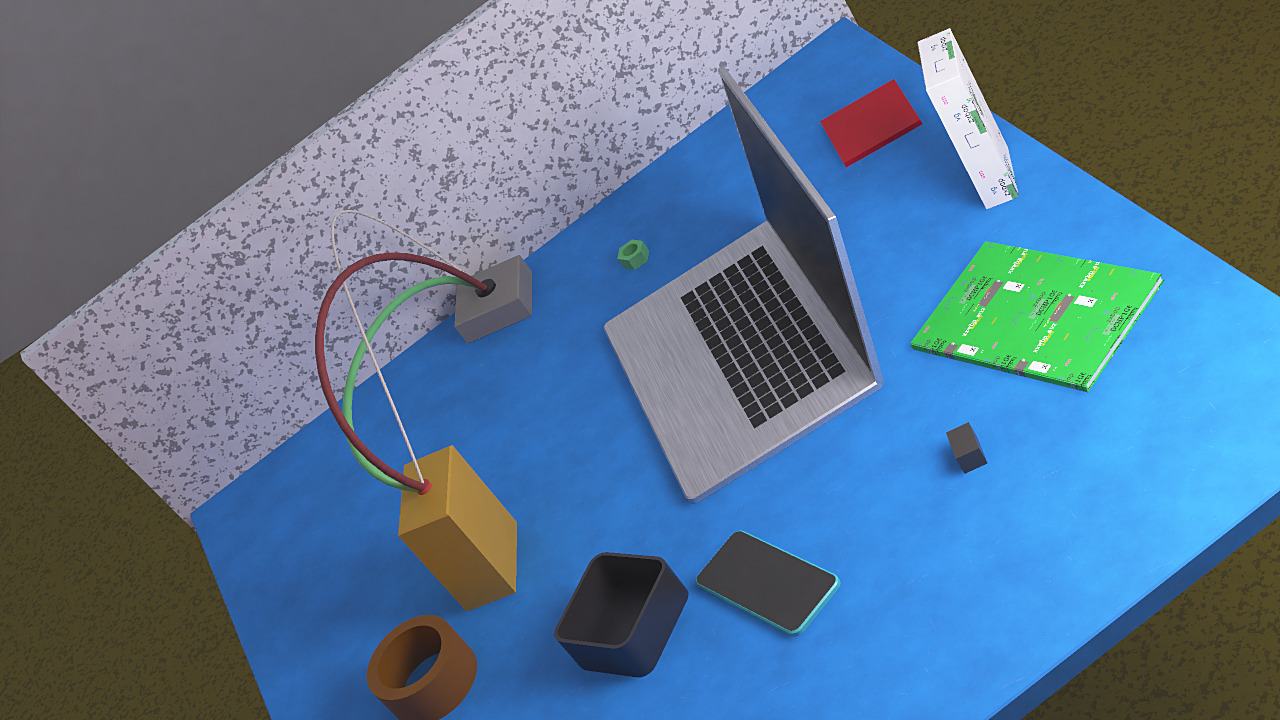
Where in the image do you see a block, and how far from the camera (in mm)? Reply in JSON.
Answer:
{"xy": [966, 448], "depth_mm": 1791}

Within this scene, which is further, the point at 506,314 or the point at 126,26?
the point at 126,26

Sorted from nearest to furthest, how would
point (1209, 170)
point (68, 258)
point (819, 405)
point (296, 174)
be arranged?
point (819, 405), point (296, 174), point (1209, 170), point (68, 258)

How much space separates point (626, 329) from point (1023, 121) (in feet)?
4.518

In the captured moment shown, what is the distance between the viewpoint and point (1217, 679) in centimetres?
239.0

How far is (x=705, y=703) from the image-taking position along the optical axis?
1.765 meters

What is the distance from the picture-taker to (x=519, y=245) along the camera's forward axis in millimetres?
2398

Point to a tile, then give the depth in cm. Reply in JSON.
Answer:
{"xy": [870, 123], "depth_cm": 223.9}

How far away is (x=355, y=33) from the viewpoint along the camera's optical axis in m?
4.349

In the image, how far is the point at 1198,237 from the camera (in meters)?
2.927

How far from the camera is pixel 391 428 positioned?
230.1cm

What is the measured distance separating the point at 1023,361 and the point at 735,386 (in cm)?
32.4

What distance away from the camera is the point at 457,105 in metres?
2.275

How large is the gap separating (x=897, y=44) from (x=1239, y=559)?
148.4 cm

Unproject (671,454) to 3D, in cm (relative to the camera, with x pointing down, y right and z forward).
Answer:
(9.9, 3.3, 200.4)

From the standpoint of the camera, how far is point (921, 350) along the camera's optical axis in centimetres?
194.3

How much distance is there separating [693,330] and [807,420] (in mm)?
238

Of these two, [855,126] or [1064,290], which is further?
[855,126]

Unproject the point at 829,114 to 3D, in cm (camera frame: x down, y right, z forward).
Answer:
(-29.7, 22.9, 230.4)
